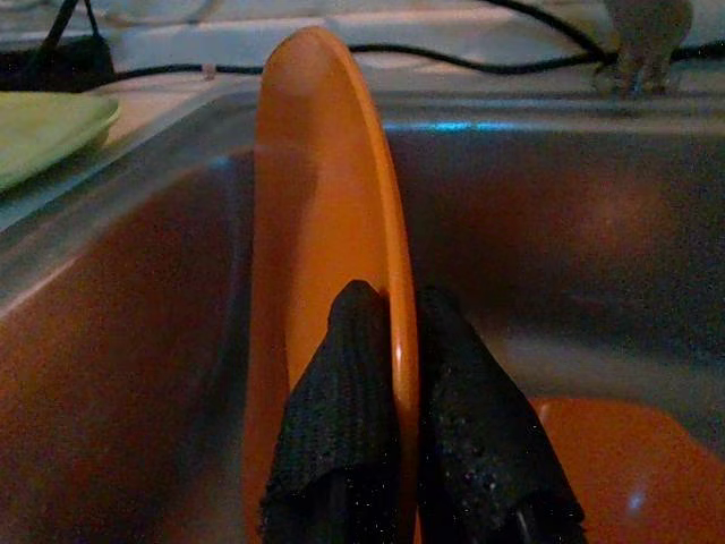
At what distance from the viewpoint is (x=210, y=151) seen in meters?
0.246

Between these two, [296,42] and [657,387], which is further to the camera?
[657,387]

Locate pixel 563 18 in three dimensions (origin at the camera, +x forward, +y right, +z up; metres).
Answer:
(0.278, 0.126, 0.156)

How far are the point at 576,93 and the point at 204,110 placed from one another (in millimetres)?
231

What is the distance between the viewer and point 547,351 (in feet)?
1.060

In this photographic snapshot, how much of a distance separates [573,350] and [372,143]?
28.4 centimetres

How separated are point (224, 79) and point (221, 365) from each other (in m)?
0.226

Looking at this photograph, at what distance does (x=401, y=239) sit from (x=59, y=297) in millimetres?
151

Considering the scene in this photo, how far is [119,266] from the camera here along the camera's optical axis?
0.193m

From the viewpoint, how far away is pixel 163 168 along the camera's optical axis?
231 millimetres

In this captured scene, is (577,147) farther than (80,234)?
Yes

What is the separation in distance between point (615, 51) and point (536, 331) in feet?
0.615

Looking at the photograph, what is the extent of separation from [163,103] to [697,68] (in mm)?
350

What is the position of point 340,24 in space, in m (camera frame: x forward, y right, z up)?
(0.331, -0.015, 0.180)

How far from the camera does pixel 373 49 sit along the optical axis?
327 millimetres

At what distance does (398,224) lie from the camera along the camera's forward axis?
0.268ft

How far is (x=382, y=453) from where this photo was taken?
5.8cm

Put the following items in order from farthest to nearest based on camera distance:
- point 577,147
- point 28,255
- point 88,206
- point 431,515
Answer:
point 577,147, point 88,206, point 28,255, point 431,515

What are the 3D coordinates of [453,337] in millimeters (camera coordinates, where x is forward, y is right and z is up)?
(71, 15, -11)

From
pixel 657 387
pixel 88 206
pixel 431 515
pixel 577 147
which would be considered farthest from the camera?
pixel 657 387

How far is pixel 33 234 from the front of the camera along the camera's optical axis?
0.184 meters

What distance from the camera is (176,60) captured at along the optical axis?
36.7 cm
